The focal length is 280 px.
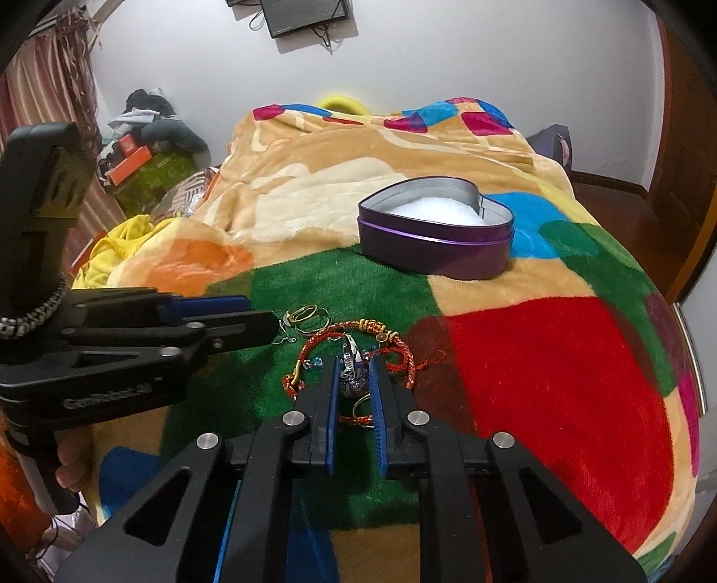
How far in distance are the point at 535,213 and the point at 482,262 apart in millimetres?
111

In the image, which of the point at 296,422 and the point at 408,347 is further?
the point at 408,347

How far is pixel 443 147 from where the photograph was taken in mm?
319

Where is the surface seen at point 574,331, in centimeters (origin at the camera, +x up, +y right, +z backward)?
(-1.8, 11.7, -10.8)

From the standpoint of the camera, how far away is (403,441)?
7.0 cm

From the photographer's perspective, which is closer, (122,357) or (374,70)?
(122,357)

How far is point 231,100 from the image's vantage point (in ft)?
3.941

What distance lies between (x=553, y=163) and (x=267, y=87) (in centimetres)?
143.7

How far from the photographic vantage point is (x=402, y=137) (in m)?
0.338

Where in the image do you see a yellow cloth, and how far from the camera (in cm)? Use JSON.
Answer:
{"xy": [117, 242], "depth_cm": 49.7}

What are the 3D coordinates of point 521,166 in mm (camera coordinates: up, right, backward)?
(217, 288, -359)

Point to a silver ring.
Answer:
(351, 374)

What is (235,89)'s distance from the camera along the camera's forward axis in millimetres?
1145

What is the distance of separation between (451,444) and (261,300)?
0.150m

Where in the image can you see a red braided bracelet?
(395, 343)

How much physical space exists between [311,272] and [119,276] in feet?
0.610

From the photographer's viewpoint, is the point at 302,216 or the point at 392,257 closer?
the point at 392,257

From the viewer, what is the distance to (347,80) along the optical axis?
1079mm

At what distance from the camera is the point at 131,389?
6.3 centimetres

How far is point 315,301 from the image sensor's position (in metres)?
0.171
